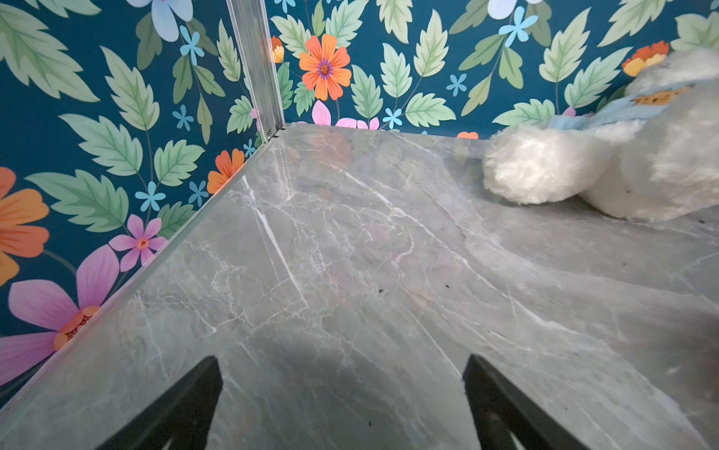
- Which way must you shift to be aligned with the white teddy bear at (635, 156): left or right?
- Right.
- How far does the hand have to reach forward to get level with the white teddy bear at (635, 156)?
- 13.4 cm.
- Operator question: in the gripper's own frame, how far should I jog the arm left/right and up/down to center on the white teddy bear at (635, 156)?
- 22.3 cm right and 4.5 cm up.
